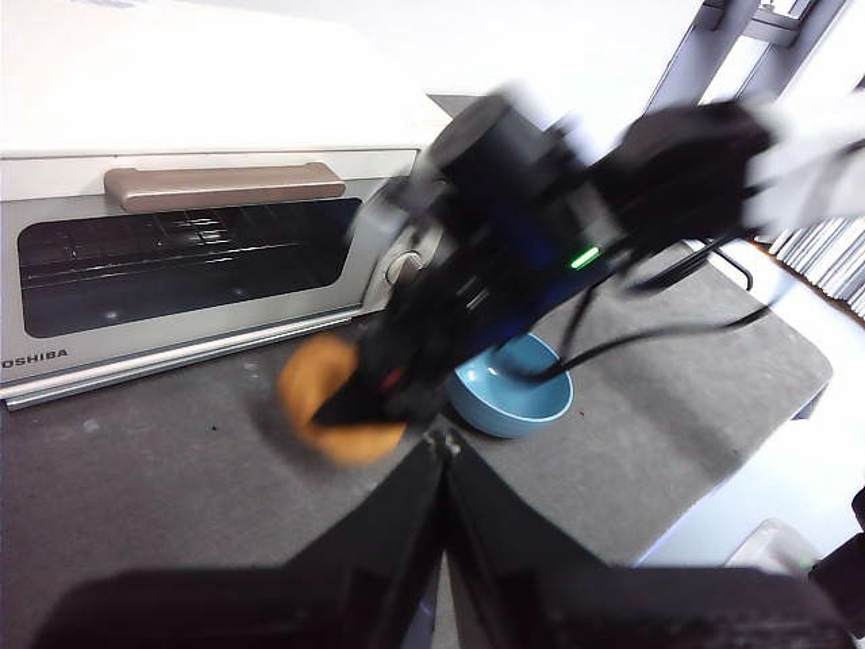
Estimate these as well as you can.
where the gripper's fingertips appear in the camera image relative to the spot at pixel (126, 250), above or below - below
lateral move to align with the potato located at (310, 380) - left by 9.3 centimetres
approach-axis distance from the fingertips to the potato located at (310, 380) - 28.1 centimetres
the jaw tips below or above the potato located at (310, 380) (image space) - below
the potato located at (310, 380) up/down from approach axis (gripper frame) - down by 11.5 centimetres
